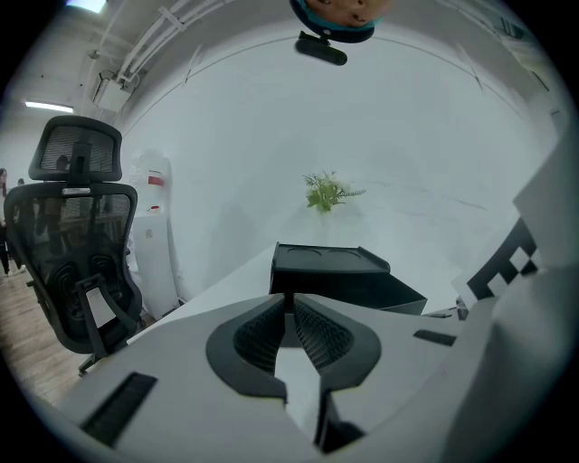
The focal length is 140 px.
### What's the camera's distance to the box seen at <330, 271> in cm? A rough figure will do.
23

### How far is the spot at <415, 240> from where the picture was taken in cm? A rough figure will do.
46

### How far from the camera would you say the spot at <331, 240> is in cm? A rough figure will do.
55

### Depth reading at the spot at <365, 212> in cm? A rough figure will do.
50

### What is the direct line distance between the box seen at <330, 271> and the spot at <188, 197> in cm? A rough figure will do.
92

### Looking at this photo, is the spot at <283, 111> farther from the camera than the spot at <180, 162>?
no

### Give me the depth of the spot at <361, 147>. Use cm. A rough figure will do.
47

